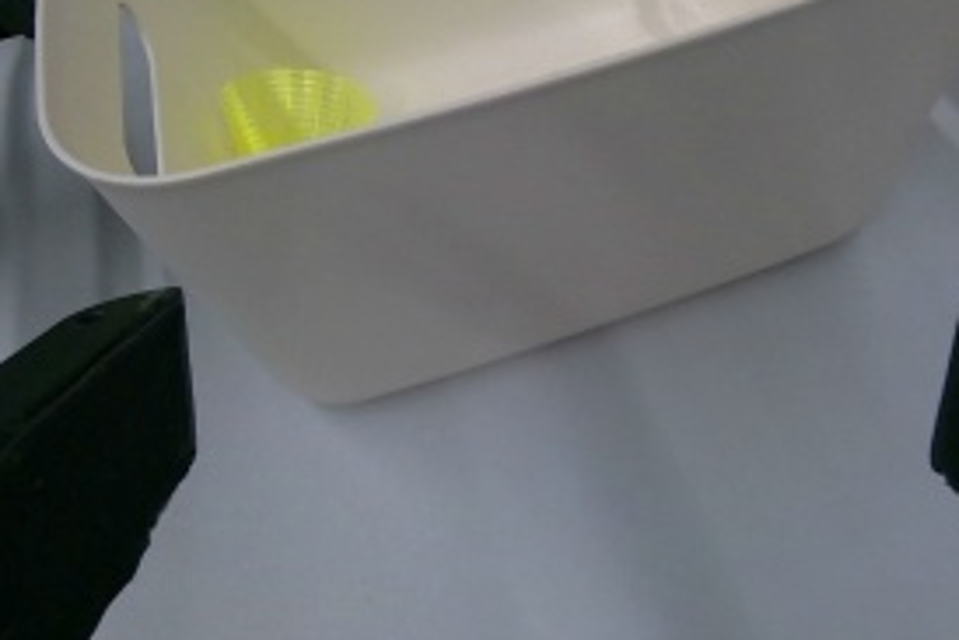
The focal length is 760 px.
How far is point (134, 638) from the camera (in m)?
0.248
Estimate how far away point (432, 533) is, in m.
0.257
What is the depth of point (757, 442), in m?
0.263
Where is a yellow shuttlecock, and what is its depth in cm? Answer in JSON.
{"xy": [288, 106], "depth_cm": 29.3}
